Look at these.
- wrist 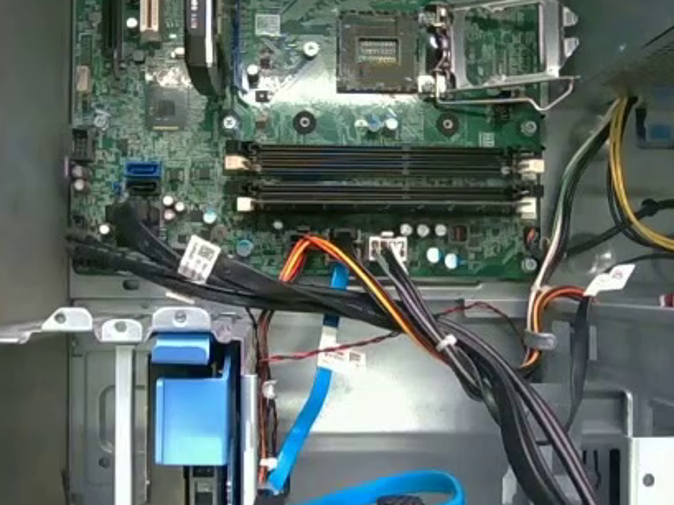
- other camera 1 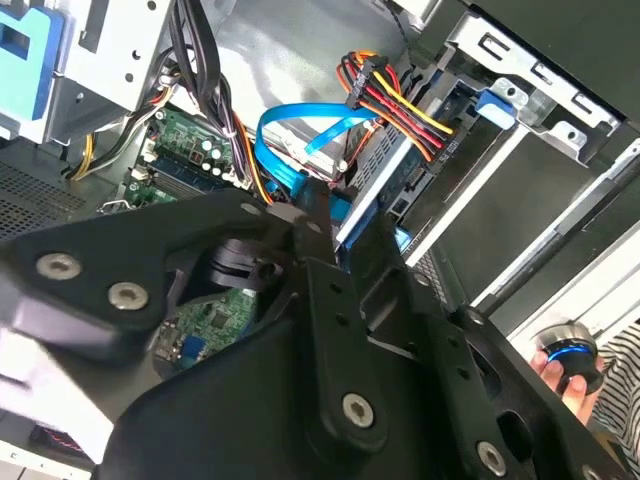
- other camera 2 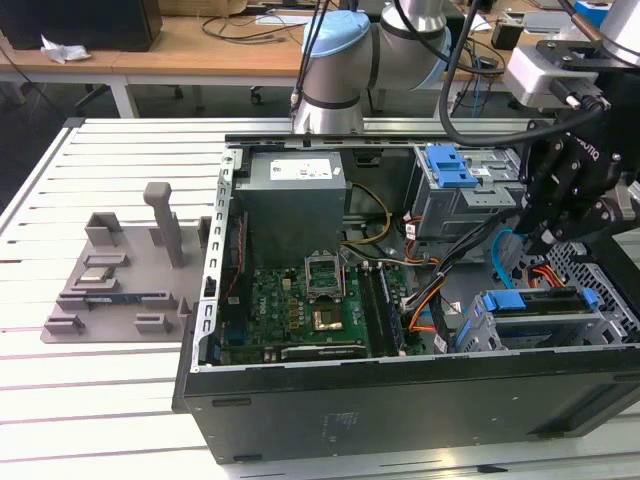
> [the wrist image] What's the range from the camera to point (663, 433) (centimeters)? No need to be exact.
Around 24 centimeters.
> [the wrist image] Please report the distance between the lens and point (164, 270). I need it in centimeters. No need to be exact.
Around 27 centimeters.
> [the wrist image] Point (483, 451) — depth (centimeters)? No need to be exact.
Around 36 centimeters.
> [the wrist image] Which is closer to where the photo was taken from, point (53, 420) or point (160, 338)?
Point (160, 338).
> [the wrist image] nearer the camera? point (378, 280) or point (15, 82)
Point (15, 82).
